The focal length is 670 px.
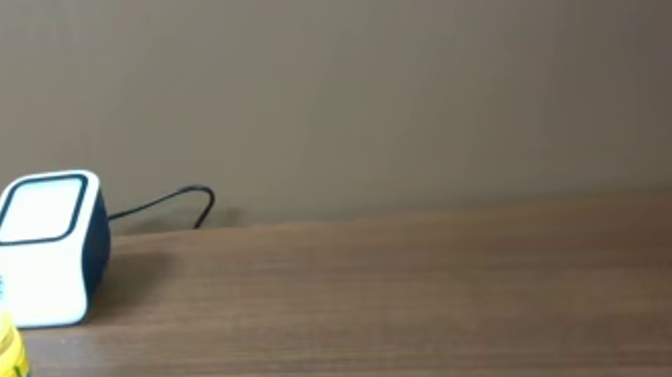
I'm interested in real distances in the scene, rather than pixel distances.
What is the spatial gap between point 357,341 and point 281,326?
56 mm

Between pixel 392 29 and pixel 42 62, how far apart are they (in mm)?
314

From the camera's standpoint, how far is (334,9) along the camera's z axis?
22.76 inches

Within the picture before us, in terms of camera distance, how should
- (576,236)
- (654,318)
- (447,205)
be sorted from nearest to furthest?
(654,318)
(576,236)
(447,205)

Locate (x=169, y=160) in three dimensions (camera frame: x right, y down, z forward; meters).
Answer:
(-0.160, -0.027, 0.624)

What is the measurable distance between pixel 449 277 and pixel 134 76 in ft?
1.067

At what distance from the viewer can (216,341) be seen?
0.453 m

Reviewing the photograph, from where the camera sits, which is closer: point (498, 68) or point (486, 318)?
point (486, 318)

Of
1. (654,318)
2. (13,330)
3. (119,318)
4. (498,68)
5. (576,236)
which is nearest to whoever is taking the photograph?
(13,330)

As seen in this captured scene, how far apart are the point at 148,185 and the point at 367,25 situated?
25.1 centimetres

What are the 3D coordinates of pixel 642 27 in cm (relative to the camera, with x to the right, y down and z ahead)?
(24.2, -12.8, 59.4)

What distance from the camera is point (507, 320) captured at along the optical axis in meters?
0.459

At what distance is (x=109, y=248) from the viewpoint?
559 mm

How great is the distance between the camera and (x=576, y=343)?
1.414 feet

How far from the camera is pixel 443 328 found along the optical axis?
0.452m

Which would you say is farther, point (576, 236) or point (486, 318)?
point (576, 236)

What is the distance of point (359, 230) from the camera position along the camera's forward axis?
1.980 feet

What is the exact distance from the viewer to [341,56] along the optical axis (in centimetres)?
59.3

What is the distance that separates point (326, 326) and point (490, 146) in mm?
256

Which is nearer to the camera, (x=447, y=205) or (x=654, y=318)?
(x=654, y=318)

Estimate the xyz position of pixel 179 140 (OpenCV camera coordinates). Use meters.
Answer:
(-0.148, -0.045, 0.616)

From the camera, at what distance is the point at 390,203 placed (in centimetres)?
64.7

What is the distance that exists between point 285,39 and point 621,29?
0.272m
